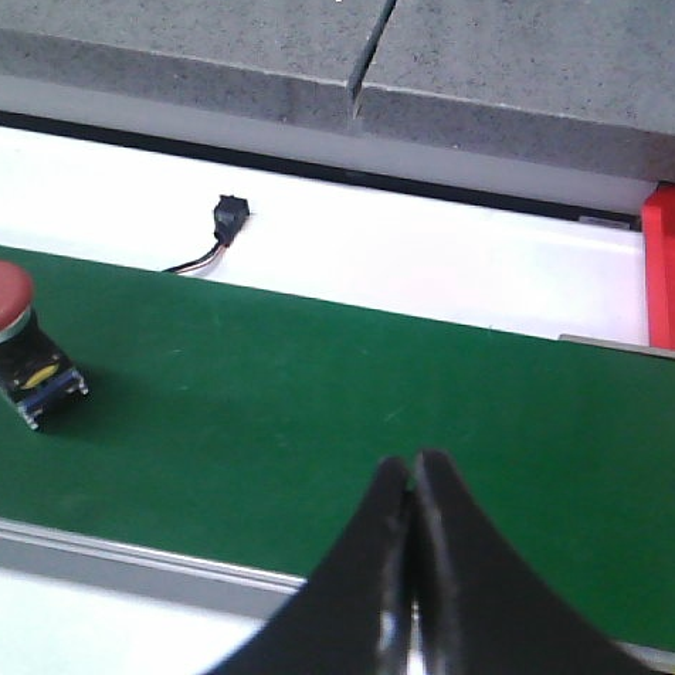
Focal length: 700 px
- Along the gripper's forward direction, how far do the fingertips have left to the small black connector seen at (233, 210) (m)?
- 0.400 m.
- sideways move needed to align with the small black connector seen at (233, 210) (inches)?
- My estimate is 5.2 in left.
